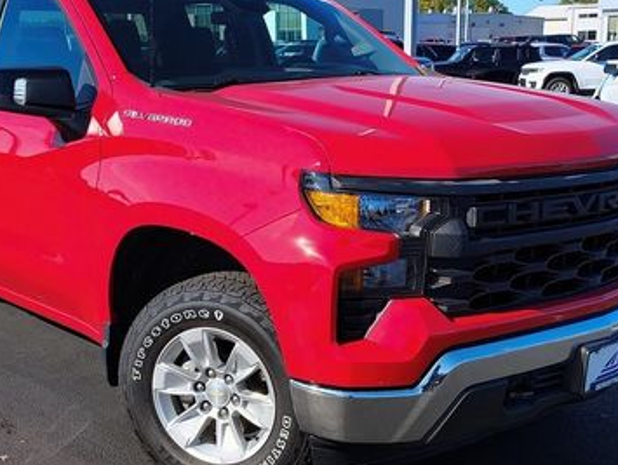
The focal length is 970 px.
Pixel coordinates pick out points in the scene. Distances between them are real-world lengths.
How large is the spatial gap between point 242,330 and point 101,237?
80cm

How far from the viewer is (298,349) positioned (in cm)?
302

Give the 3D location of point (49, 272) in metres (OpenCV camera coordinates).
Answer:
(-1.09, 0.17, 4.03)

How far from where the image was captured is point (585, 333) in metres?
3.22

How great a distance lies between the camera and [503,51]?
28.5 m

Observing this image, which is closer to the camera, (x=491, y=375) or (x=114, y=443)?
(x=491, y=375)

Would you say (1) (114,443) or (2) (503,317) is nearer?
(2) (503,317)

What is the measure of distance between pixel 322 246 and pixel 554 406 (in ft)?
3.19

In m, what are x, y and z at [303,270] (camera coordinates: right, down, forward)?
(-0.02, 0.12, 2.96)

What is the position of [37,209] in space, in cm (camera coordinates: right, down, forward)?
(-114, -10, 401)

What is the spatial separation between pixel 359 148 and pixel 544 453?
68.3 inches

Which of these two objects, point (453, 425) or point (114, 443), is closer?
point (453, 425)

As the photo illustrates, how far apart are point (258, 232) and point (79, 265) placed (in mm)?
1090

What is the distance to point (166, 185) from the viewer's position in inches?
134

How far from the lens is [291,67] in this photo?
4376 mm

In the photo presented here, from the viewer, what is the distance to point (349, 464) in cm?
313

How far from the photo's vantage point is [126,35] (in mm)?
3995

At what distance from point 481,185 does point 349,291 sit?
1.67 ft

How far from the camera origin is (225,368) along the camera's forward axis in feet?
11.2

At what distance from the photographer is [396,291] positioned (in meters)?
2.96

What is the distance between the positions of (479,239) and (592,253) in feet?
1.90
